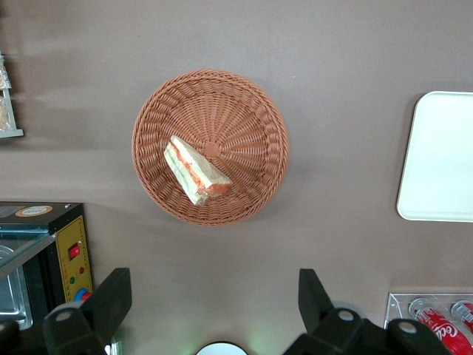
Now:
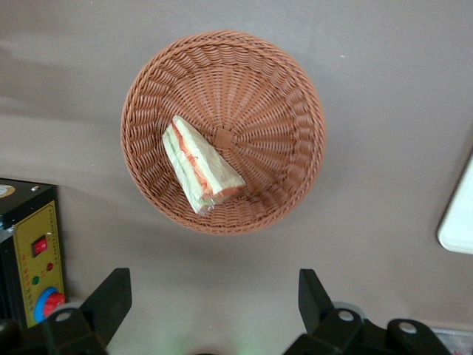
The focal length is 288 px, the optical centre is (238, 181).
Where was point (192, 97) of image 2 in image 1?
[184, 120]
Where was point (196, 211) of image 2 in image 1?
[195, 203]
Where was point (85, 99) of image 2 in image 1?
[102, 131]
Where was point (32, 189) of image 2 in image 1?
[65, 206]
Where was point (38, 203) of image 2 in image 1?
[71, 216]
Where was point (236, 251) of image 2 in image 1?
[233, 242]
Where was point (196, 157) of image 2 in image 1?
[190, 164]
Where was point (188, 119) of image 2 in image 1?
[182, 137]
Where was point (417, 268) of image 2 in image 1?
[386, 240]
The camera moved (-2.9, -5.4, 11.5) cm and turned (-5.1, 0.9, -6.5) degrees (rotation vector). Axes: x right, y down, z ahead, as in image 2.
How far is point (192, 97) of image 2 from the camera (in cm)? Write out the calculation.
In image 1: (184, 120)
Lens distortion: small
Without the rotation = (184, 120) rotated by (5.1, -0.9, 6.5) degrees = (187, 86)
Disparity in y = 86 - 97 = -11 px
Pixels from centre = 86 - 181 = -95 px
Depth = (focal length * move down - pixels from centre * move ahead) / disparity = (288 * (-5.4) - (-95) * 11.5) / (-11) = (-1555.2 - (-1092.5)) / (-11) = -462.7 / (-11) = 42.1 cm
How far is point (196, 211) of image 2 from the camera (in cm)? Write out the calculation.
In image 1: (195, 203)
Lens distortion: small
Without the rotation = (195, 203) rotated by (5.1, -0.9, 6.5) degrees = (190, 172)
Disparity in y = 172 - 211 = -39 px
Pixels from centre = 172 - 181 = -9 px
Depth = (focal length * move down - pixels from centre * move ahead) / disparity = (288 * (-5.4) - (-9) * 11.5) / (-39) = (-1555.2 - (-103.5)) / (-39) = -1451.7 / (-39) = 37.2 cm
